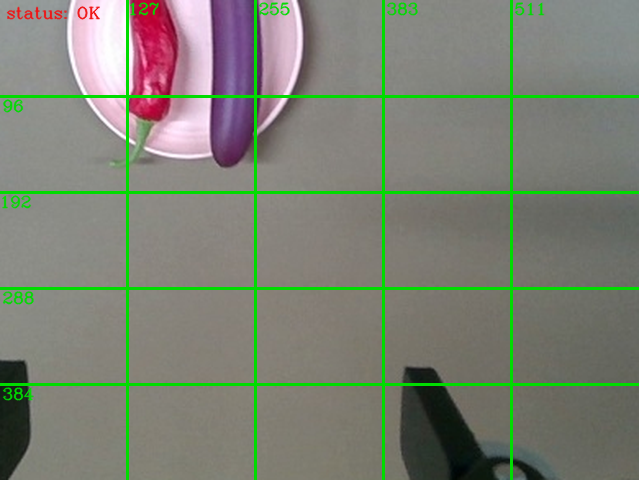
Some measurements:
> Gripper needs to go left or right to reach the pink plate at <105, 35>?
Left, I think.
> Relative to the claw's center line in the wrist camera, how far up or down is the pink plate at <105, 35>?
A correction of 139 mm up.
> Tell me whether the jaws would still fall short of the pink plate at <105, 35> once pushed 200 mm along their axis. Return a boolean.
true
